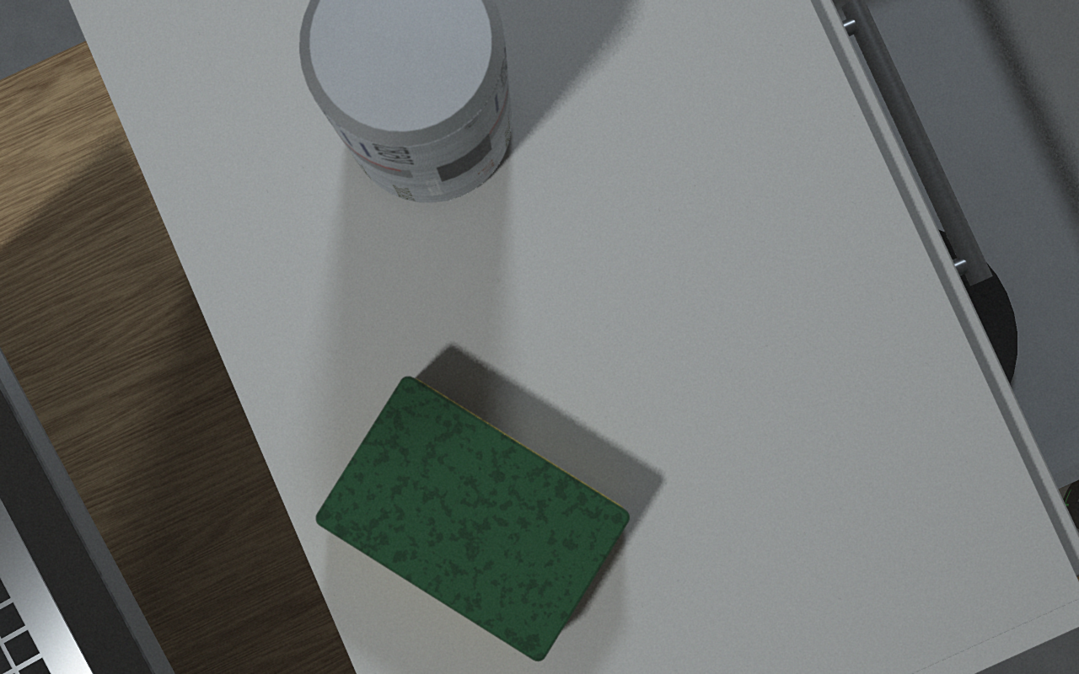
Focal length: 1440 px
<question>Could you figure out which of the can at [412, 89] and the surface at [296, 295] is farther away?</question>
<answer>The surface at [296, 295].</answer>
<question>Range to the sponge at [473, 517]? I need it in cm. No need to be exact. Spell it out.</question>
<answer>Fifty-three centimetres.</answer>
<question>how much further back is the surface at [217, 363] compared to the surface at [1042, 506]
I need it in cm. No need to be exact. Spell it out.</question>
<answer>Thirty-three centimetres.</answer>
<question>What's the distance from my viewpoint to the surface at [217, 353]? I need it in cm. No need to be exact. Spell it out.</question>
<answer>Ninety centimetres.</answer>
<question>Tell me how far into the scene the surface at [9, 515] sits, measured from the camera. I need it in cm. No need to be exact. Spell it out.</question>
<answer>Eighty-seven centimetres.</answer>
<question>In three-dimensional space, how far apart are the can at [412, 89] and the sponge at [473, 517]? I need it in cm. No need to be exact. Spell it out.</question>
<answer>Sixteen centimetres.</answer>
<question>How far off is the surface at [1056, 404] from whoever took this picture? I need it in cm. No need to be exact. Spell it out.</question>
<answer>Eighty-eight centimetres.</answer>
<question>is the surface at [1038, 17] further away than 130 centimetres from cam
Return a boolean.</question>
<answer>False</answer>
